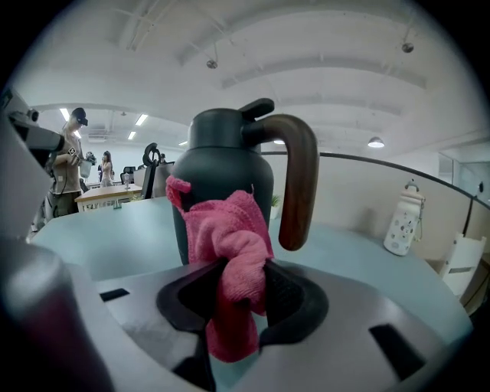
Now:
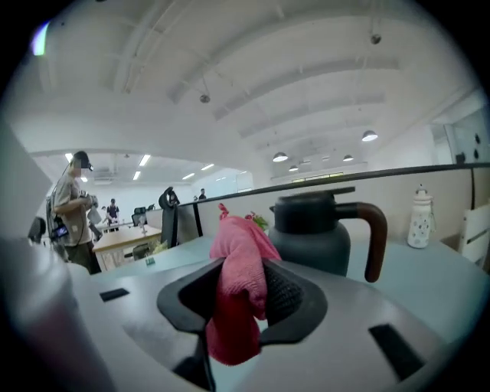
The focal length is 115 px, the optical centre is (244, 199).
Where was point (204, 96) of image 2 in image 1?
[212, 61]
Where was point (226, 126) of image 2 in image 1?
[231, 97]
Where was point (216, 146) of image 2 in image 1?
hidden
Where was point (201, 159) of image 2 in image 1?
hidden
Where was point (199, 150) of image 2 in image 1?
hidden
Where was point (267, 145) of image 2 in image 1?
hidden
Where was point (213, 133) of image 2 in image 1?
[216, 101]
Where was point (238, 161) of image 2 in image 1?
hidden
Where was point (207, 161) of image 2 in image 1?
hidden
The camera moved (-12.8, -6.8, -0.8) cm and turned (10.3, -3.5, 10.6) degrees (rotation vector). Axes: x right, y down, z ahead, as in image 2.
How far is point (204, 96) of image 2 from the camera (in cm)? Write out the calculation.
Match in image 1: (212, 61)
Lens distortion: too large to triangulate
Estimated depth ≈ 157.7 cm
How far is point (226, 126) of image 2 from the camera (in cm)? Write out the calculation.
Match in image 1: (231, 97)
Lens distortion: too large to triangulate
Estimated depth ≈ 355.2 cm
